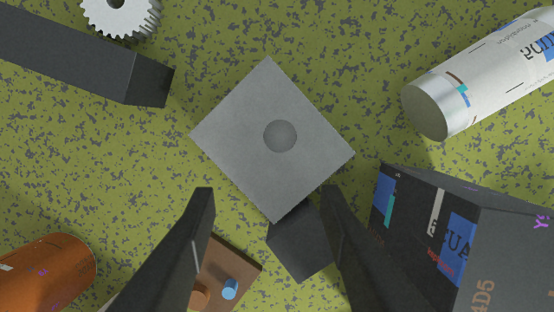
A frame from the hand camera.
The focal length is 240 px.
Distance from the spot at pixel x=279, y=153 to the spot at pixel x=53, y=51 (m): 0.164
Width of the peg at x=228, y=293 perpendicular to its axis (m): 0.012
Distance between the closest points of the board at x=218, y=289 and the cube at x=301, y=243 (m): 0.033
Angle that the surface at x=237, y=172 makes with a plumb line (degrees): 90
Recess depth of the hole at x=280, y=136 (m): 0.007
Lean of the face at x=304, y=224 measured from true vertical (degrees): 90
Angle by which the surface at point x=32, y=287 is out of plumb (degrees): 0
